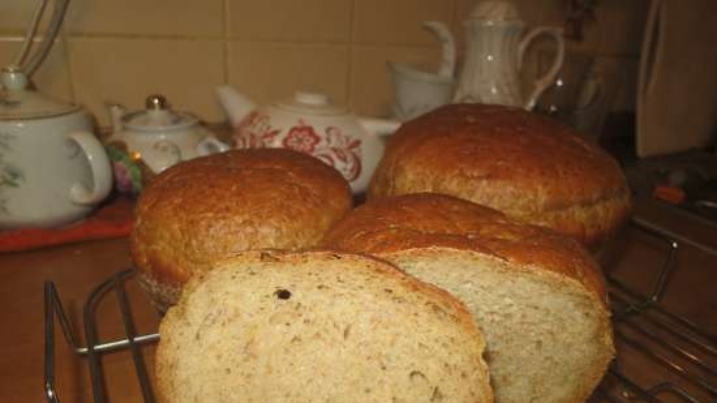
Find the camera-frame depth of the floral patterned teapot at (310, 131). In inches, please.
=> It's 28.6 in away.
